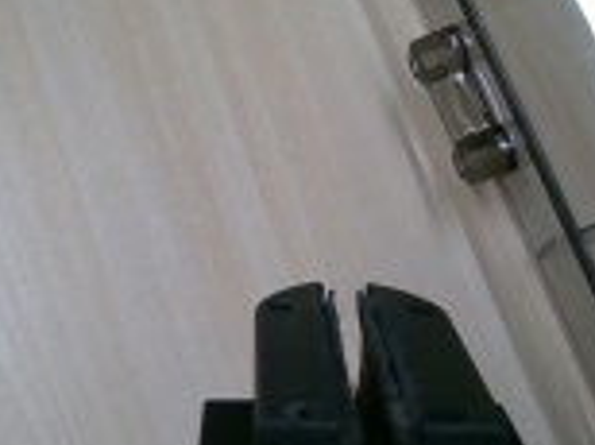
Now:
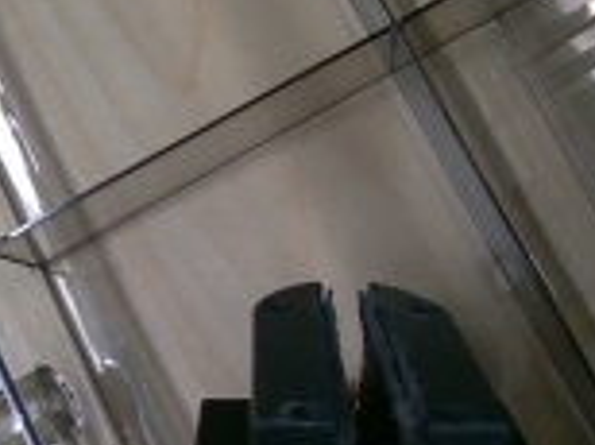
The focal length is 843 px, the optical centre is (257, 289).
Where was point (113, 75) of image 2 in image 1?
out of view
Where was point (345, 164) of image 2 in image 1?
out of view
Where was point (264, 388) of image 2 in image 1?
on the gripper
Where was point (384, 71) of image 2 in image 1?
out of view
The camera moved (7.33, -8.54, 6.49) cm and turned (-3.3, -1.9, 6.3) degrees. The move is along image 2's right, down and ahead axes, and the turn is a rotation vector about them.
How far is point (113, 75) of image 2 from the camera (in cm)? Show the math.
Match in image 1: out of view, so can't triangulate
Estimated depth ≈ 13.8 cm
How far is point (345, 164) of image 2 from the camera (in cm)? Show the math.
Match in image 1: out of view, so can't triangulate
Estimated depth ≈ 13.2 cm
